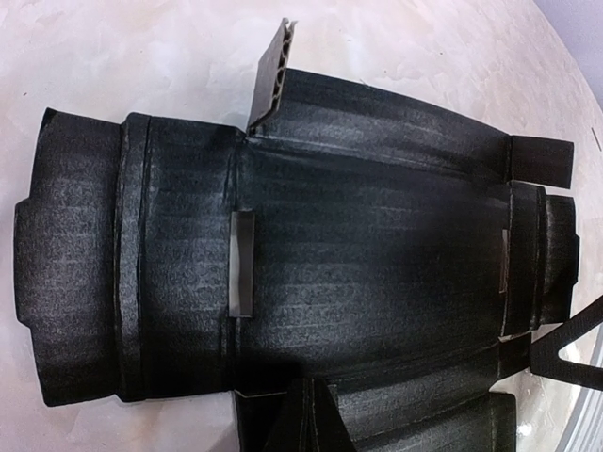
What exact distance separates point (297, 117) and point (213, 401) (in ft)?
0.307

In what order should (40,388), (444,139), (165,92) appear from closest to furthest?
1. (40,388)
2. (165,92)
3. (444,139)

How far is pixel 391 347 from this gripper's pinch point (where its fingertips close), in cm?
3.5

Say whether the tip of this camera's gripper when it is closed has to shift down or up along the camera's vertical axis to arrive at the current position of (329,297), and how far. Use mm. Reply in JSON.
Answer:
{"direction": "up", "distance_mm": 29}

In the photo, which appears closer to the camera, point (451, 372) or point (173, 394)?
point (173, 394)

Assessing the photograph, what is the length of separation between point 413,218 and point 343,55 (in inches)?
3.03

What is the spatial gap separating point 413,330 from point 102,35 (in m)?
0.160

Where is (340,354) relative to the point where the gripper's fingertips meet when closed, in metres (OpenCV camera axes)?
(0.011, -0.009, 0.008)

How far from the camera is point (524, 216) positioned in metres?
0.144

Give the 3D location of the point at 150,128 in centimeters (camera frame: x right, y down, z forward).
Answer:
(-4.4, -2.8, 8.7)

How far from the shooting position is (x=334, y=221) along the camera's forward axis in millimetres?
107

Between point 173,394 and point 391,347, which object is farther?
point 391,347

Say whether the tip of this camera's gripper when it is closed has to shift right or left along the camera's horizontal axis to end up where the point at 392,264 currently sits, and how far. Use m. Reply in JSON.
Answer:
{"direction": "right", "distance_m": 0.030}

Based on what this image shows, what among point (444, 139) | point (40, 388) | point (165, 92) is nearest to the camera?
point (40, 388)

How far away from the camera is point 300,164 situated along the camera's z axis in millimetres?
105

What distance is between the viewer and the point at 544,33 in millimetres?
270

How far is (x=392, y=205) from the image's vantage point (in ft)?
0.382

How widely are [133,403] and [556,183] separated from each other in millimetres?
197

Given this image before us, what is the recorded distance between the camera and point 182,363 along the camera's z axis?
8.5cm

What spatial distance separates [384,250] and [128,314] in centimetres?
8.4

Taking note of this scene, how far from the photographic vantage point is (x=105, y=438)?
0.245ft

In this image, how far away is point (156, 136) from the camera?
88mm

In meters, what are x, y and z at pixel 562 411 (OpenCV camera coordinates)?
(0.195, 0.138, 0.168)

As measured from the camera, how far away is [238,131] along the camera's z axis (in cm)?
9.9

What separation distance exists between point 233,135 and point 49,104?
0.216 ft

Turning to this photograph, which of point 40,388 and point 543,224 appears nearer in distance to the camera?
point 40,388

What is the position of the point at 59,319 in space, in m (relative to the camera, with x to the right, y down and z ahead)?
(-0.066, 0.025, 0.071)
